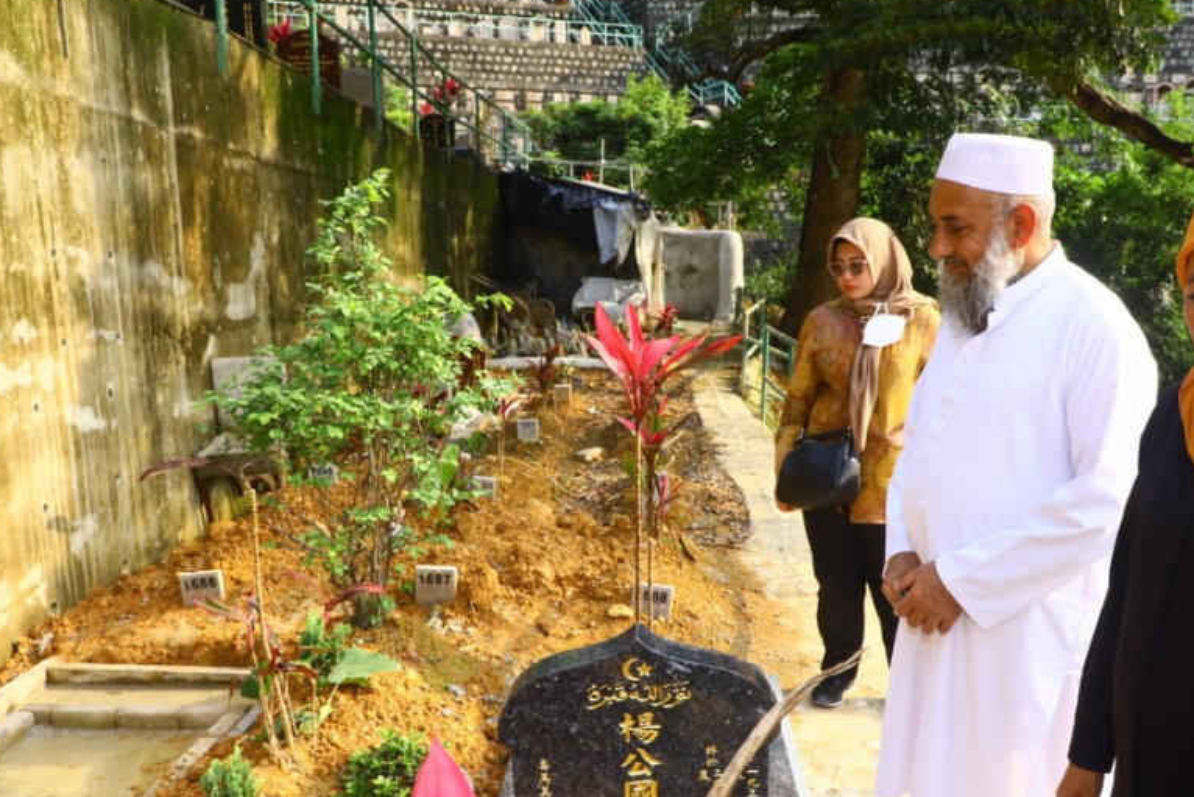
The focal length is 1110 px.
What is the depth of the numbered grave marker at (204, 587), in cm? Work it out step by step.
Opposite edges: (179, 590), (224, 584)
Actual span parallel to the image plane ≈ 19.3 cm
Span in the image = sqrt((224 - 179)^2 + (590 - 584)^2) = 45 px
Depth = focal length * actual span / span in the image = 1110 * 19.3 / 45 = 476.1 cm
